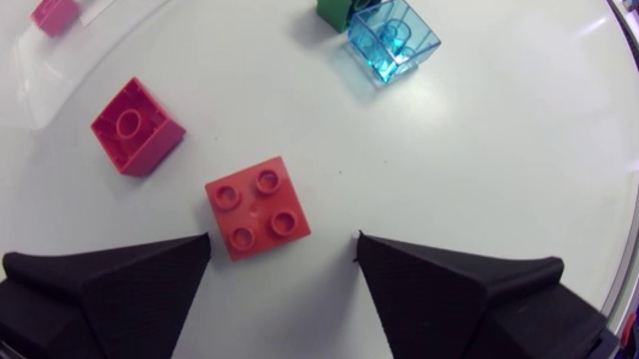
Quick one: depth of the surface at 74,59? About 0.110 m.
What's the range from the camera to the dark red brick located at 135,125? About 0.098 m.
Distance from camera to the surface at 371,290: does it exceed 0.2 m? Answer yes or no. No.
